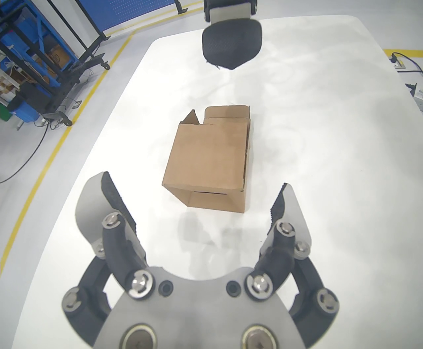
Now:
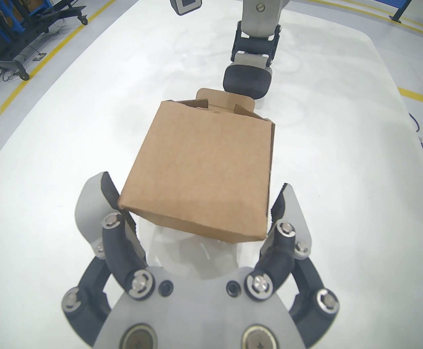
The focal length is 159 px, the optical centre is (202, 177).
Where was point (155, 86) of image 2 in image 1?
[172, 116]
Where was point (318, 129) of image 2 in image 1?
[308, 120]
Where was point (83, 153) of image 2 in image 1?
[131, 174]
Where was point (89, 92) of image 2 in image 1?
[127, 131]
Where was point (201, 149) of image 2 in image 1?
[201, 156]
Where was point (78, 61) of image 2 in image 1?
[115, 109]
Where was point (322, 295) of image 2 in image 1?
on the gripper
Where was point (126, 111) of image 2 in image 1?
[155, 139]
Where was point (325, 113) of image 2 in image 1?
[314, 104]
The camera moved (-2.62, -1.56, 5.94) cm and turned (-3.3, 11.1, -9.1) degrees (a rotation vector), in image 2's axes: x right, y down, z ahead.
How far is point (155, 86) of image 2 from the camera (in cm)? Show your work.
Same point in image 1: (172, 116)
Lens distortion: small
Without the rotation = (172, 116) rotated by (3.3, -11.1, 9.1) degrees = (149, 95)
Shift in y = 95 - 86 = 9 px, too small to triangulate
Depth ~ 23.7 cm
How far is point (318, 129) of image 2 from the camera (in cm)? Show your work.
Same point in image 1: (308, 120)
Lens distortion: too large to triangulate
Depth ~ 20.9 cm
